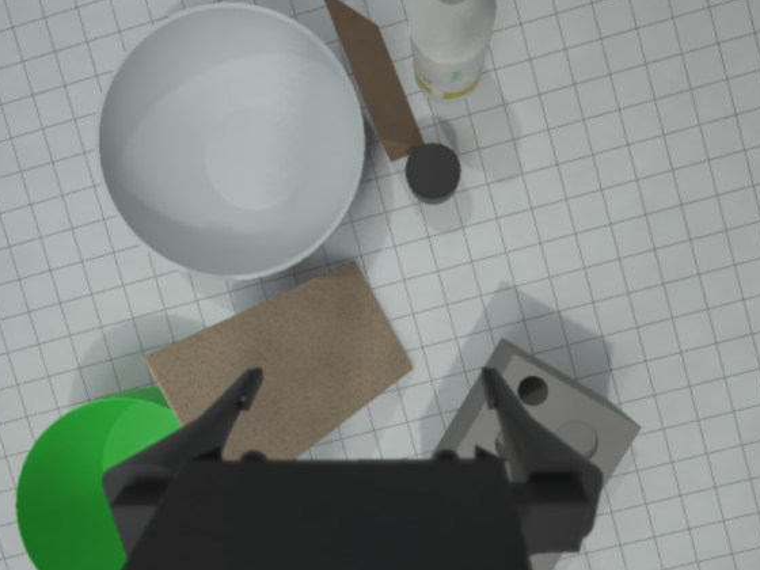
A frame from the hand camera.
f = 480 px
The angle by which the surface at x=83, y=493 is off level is 71°.
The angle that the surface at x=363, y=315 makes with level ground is 46°.
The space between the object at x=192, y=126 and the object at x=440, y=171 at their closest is 3.4 centimeters.
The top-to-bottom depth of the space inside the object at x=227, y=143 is 5.9 centimeters.
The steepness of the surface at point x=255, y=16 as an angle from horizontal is 81°.
